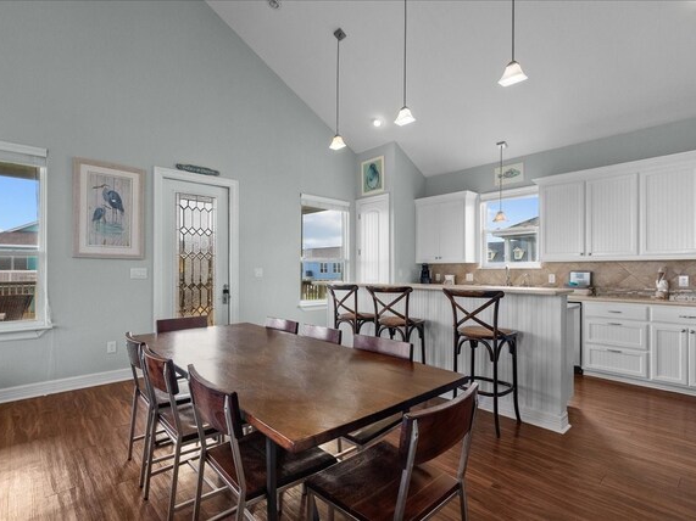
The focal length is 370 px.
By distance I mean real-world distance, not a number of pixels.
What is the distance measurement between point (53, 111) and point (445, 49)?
13.4ft

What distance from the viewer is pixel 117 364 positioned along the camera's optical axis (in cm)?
387

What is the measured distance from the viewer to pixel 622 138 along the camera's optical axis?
4.53 metres

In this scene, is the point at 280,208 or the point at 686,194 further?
the point at 280,208

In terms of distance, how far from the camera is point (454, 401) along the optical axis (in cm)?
116

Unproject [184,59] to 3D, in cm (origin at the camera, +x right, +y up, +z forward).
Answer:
(-196, 241, 433)

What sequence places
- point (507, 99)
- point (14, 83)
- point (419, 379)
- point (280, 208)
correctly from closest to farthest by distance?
1. point (419, 379)
2. point (14, 83)
3. point (507, 99)
4. point (280, 208)

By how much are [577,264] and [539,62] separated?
2475 mm

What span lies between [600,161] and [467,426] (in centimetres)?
469

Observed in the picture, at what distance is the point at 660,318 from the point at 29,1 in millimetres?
6806

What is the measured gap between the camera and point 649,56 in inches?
142

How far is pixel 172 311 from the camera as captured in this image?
4221 millimetres

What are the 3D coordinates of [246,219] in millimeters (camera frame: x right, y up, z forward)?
(-1355, 543, 4853)

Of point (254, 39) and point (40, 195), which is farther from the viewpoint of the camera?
point (254, 39)

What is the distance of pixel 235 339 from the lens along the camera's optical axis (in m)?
2.48

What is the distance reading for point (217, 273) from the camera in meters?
4.60

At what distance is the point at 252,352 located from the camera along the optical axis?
2.09 meters

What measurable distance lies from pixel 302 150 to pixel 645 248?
4.42 meters

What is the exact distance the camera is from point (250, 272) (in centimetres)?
488

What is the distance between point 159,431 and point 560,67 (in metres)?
5.04

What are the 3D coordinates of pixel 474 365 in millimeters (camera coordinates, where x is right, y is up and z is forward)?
(1108, -927, 3267)

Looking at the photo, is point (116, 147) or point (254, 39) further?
point (254, 39)

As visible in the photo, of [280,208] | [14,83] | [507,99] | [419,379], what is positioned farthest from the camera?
[280,208]
